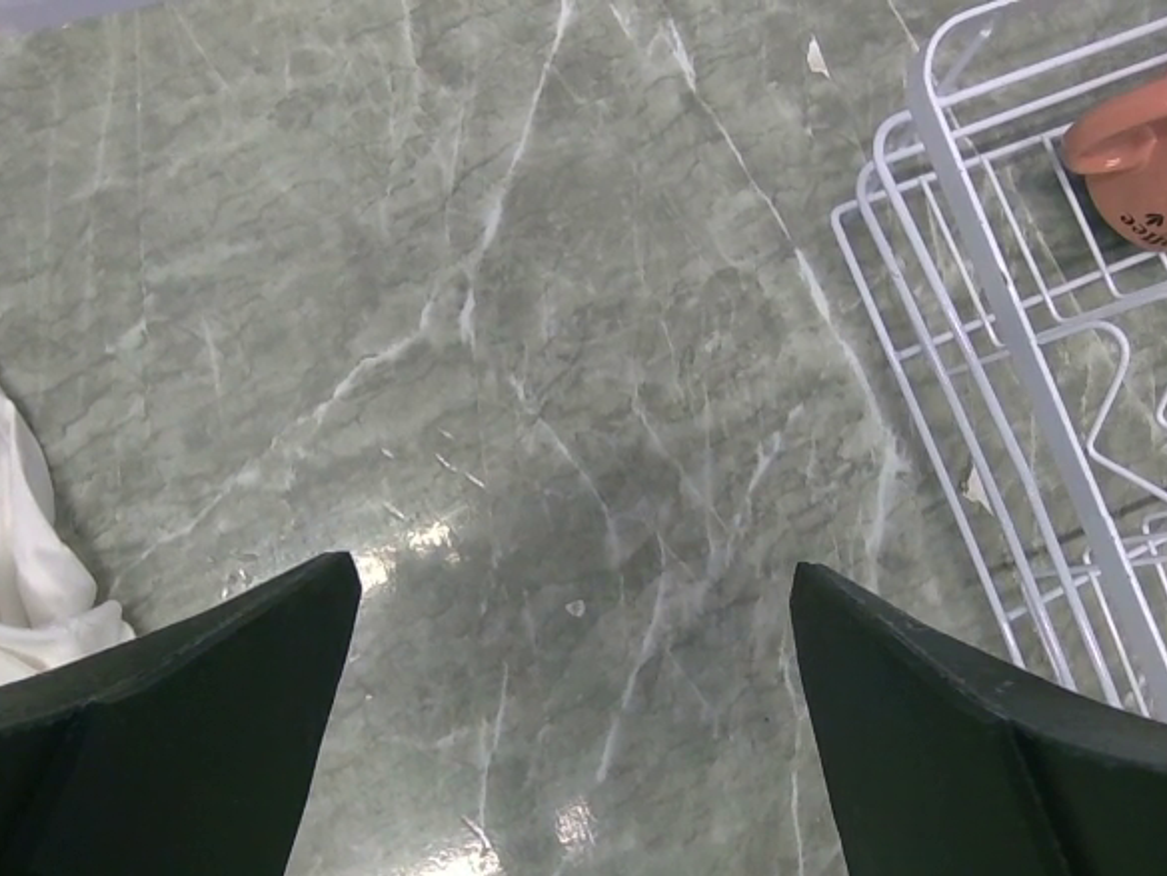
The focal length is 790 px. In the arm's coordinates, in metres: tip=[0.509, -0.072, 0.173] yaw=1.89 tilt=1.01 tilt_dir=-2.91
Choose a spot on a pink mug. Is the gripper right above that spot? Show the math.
Pink mug: at (1158, 151)
Going straight down, the gripper lands at: (532, 578)
Error right in the image ≈ 0.220 m
Error up in the image ≈ 0.158 m
Image right, in the arm's axes = (cos(yaw), sin(yaw)) = (cos(1.89), sin(1.89)) = (-0.314, 0.949)
Image up, in the arm's axes = (-sin(yaw), cos(yaw)) = (-0.949, -0.314)
Move = error right × image right + error up × image up = 0.220 × (-0.314, 0.949) + 0.158 × (-0.949, -0.314) = (-0.219, 0.159) m
Goal = tip + move = (0.509, -0.072) + (-0.219, 0.159) = (0.290, 0.087) m
Distance to move = √((-0.219)² + 0.159²) = 0.271 m
Lined up (within 0.02 m)? 0.271 ≥ 0.02, so no
